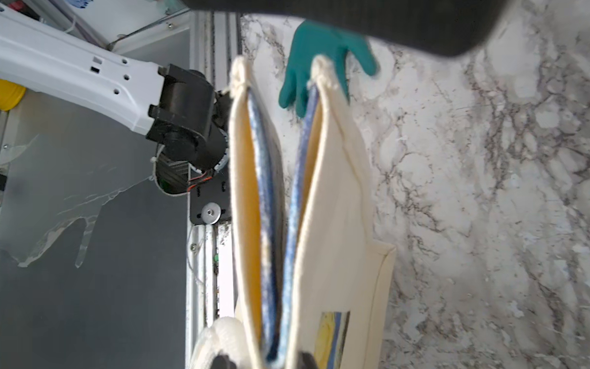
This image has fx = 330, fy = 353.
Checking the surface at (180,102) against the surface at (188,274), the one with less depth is the surface at (180,102).
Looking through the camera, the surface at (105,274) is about 46.6 centimeters away.
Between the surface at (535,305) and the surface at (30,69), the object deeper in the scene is the surface at (535,305).
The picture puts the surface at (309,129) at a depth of 8.7 centimeters.
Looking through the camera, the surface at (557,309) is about 34.5 centimeters away.
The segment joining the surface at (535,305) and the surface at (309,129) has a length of 36.9 centimeters.
